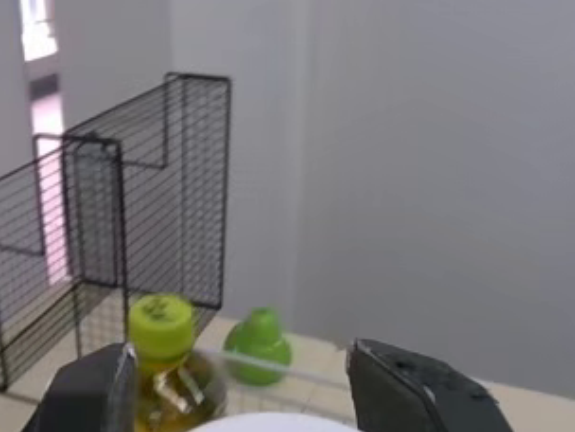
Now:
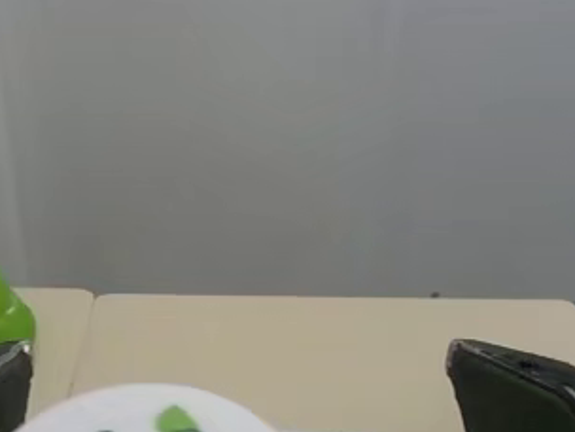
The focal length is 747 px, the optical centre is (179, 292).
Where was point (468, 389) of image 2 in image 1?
on the gripper
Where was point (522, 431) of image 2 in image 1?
on the gripper
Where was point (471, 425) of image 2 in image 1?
on the gripper
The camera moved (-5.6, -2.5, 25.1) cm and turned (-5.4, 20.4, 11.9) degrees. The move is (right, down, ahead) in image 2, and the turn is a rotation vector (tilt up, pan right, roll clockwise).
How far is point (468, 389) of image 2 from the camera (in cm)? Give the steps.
Same point in image 1: it moves with the camera, so can't triangulate
Depth ≈ 9.5 cm
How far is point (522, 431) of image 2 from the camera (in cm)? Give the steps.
Same point in image 1: it moves with the camera, so can't triangulate
Depth ≈ 8.0 cm
